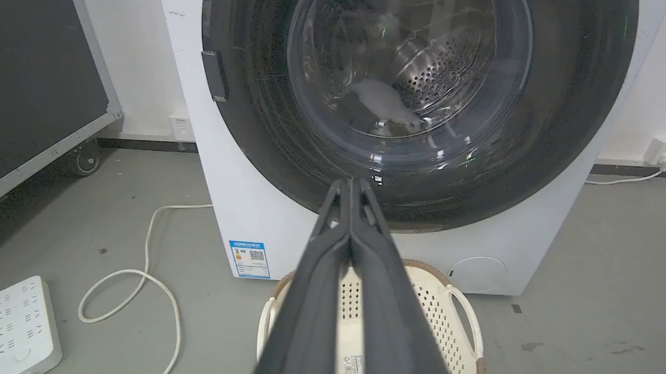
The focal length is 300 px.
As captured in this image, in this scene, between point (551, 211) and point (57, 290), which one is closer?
point (551, 211)

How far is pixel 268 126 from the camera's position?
16.52 inches

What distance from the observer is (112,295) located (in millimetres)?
680

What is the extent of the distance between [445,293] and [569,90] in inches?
13.92

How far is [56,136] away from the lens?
2.892ft

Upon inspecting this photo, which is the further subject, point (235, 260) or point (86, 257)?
point (86, 257)

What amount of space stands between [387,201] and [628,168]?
108.0cm

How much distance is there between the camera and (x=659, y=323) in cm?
56.7

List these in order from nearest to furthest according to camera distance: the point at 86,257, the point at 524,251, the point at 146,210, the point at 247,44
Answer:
the point at 247,44, the point at 524,251, the point at 86,257, the point at 146,210

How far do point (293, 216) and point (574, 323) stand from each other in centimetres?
61.3

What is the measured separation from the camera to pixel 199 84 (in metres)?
0.41

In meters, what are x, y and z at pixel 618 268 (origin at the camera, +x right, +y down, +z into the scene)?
(0.702, 0.204, 0.680)

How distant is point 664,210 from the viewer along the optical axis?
2.743 ft

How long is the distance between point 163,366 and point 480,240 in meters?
0.61

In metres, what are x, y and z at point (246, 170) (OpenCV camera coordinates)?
(-0.138, -0.026, 0.495)

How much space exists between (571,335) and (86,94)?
143.9cm

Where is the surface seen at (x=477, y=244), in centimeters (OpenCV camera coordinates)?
(26.1, 10.4, 53.3)

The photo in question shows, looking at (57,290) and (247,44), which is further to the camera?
(57,290)

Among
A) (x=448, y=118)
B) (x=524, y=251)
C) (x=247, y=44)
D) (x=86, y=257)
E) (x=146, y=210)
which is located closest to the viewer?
(x=247, y=44)

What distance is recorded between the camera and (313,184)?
0.46 m

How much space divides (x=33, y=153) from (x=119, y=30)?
436 mm

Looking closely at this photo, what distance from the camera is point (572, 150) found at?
0.35 meters

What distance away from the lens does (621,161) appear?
94.3 cm
